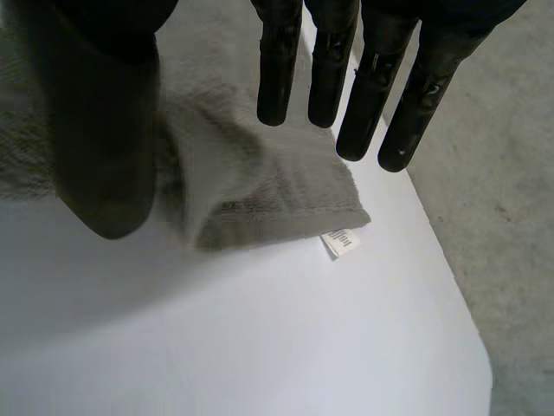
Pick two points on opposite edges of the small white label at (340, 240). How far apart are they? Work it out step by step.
Actual span ≈ 2.3 cm
Endpoints: (334, 231), (347, 251)
Span in pixels = √((347 − 334)² + (251 − 231)²) = 24 px
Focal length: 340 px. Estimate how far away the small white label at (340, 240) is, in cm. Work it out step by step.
Depth = focal length × actual span / span in pixels = 340 × 2.3 / 24 = 32.6 cm
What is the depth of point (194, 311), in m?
0.167
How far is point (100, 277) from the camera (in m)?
0.139
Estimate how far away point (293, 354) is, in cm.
20.8
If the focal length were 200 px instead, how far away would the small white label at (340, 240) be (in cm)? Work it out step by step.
Depth = focal length × actual span / span in pixels = 200 × 2.3 / 24 = 19.2 cm
